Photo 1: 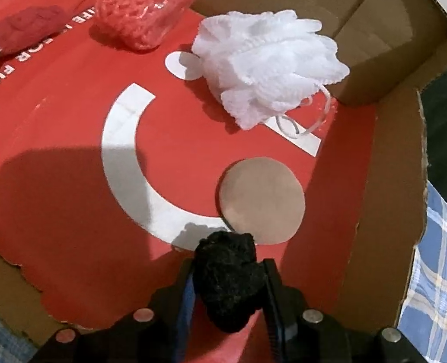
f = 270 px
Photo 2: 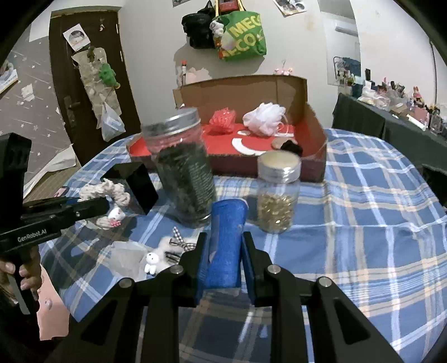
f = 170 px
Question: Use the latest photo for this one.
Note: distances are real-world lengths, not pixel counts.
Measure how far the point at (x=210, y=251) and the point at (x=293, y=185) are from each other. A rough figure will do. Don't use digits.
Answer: nine centimetres

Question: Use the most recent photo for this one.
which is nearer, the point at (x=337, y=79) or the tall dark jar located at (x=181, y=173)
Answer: the tall dark jar located at (x=181, y=173)

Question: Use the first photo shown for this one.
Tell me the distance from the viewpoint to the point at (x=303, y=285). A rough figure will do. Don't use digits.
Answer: thirteen centimetres

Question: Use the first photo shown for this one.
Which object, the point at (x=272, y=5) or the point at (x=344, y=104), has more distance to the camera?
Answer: the point at (x=344, y=104)

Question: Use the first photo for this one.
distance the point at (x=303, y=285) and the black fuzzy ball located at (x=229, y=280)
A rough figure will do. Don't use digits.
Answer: six centimetres

